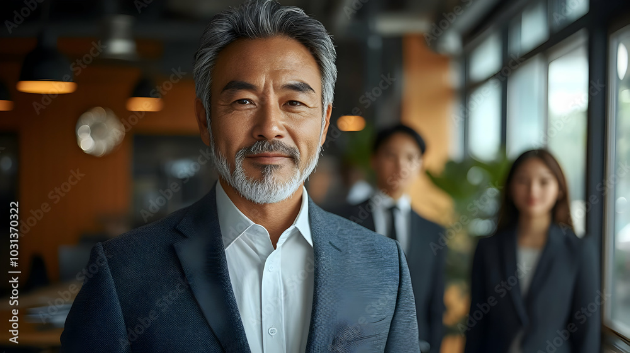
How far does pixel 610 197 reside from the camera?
3.21 metres

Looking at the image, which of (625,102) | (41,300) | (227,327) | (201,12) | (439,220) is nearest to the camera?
(227,327)

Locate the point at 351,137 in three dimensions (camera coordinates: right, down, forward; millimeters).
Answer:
(481, -522, 6262)

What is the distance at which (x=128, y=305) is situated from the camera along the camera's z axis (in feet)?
4.06

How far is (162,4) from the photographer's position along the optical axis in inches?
220

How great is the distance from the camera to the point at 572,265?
9.73 ft

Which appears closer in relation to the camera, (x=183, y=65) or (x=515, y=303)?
(x=515, y=303)

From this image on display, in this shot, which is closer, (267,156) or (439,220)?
(267,156)

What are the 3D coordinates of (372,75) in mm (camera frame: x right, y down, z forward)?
(766, -1343, 6270)

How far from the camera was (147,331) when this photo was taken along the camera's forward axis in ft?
4.02

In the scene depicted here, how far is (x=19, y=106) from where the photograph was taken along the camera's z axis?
6547 millimetres

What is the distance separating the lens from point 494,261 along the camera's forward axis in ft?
10.6

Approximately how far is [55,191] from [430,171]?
5402 millimetres

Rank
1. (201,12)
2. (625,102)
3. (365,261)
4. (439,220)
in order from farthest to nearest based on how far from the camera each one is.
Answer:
(201,12), (439,220), (625,102), (365,261)

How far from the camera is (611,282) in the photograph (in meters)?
3.29

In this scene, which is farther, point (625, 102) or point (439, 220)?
point (439, 220)

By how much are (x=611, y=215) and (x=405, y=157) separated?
144cm

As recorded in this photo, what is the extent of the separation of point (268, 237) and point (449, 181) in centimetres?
343

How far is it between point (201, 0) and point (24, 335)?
4044 mm

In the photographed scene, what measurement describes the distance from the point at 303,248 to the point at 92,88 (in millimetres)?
6279

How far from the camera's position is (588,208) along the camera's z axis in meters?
3.33

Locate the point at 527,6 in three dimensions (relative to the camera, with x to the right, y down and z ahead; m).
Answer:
(2.03, -1.62, 4.50)

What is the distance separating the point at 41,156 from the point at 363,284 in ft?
21.7
